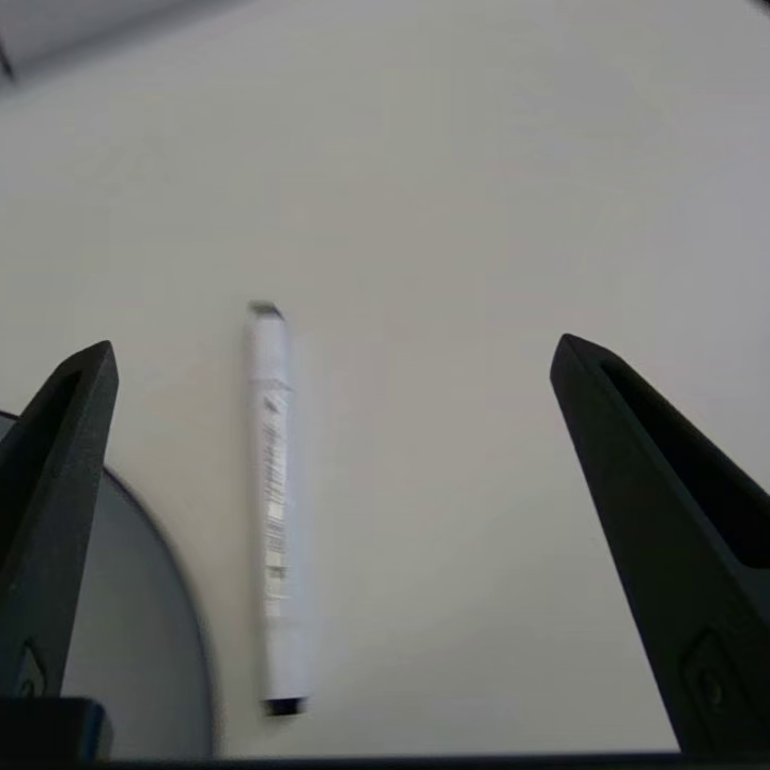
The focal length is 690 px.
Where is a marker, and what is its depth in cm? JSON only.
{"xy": [282, 607], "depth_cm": 24.5}
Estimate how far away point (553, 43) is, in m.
0.381
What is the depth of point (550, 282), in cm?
31.1
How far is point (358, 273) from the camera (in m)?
0.311
